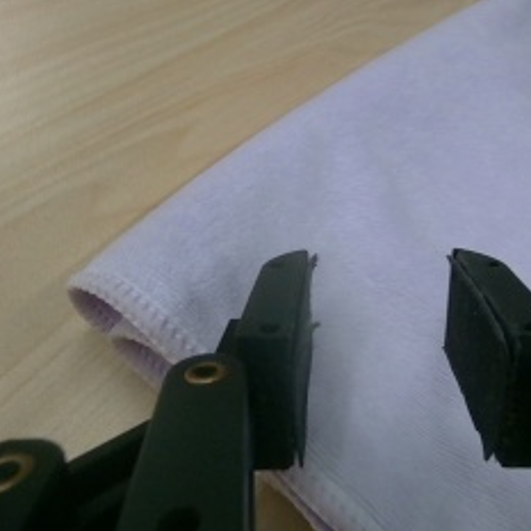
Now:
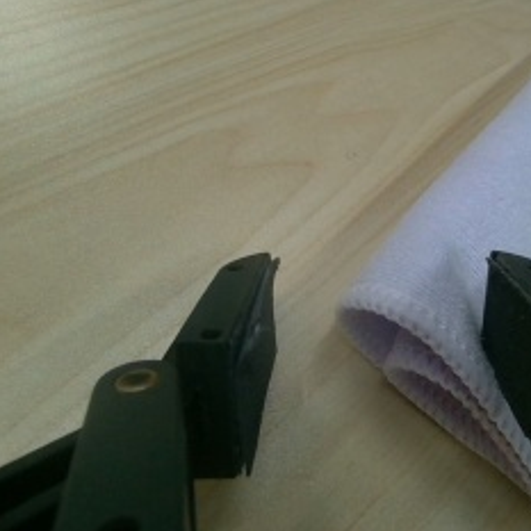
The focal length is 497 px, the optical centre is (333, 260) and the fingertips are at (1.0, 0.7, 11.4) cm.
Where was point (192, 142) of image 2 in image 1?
[56, 202]
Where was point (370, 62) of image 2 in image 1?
[226, 103]
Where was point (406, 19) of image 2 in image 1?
[262, 58]
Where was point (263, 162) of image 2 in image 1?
[123, 210]
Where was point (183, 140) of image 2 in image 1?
[48, 201]
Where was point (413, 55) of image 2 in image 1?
[268, 90]
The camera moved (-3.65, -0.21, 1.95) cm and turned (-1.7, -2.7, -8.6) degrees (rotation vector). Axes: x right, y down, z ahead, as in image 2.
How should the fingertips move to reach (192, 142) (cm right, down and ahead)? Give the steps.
In image 1: (56, 202)
Lens distortion: small
Corrected for the turn = (56, 202) rotated by (1.7, 2.7, 8.6) degrees = (97, 150)
Parallax in x = 97 − 192 = -95 px
Pixels from centre = 97 − 333 = -236 px
Depth = (focal length × move right − pixels from centre × move ahead) ÷ parallax = (497 × (-3.65) − (-236) × 1.95) ÷ (-95) = (-1814.05 − (-460.2)) ÷ (-95) = -1353.85 ÷ (-95) = 14.3 cm
Right of the camera = (x − centre x) × depth ÷ focal length = (192 − 333) × 14.3 ÷ 497 = -4.1 cm
Down from the camera = (y − centre y) × depth ÷ focal length = (142 − 260) × 14.3 ÷ 497 = -3.4 cm
From the fingertips = (right, down, depth) − fingertips = (-4.1, -3.4, 14.3) − (1.0, 0.7, 11.4) = (-5.1, -4.1, 2.9) cm
If I closed now, would that point be between the fingertips? no
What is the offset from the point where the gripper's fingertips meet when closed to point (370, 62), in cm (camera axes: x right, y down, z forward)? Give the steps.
In image 1: (226, 103)
Lens distortion: small
Corrected for the turn = (226, 103) rotated by (1.7, 2.7, 8.6) degrees = (275, 75)
Parallax in x = 275 − 370 = -95 px
Pixels from centre = 275 − 333 = -58 px
Depth = (focal length × move right − pixels from centre × move ahead) ÷ parallax = (497 × (-3.65) − (-58) × 1.95) ÷ (-95) = (-1814.05 − (-113.1)) ÷ (-95) = -1700.95 ÷ (-95) = 17.9 cm
Right of the camera = (x − centre x) × depth ÷ focal length = (370 − 333) × 17.9 ÷ 497 = 1.3 cm
Down from the camera = (y − centre y) × depth ÷ focal length = (62 − 260) × 17.9 ÷ 497 = -7.1 cm
From the fingertips = (right, down, depth) − fingertips = (1.3, -7.1, 17.9) − (1.0, 0.7, 11.4) = (0.3, -7.8, 6.5) cm
If I closed now, would that point be between the fingertips? no
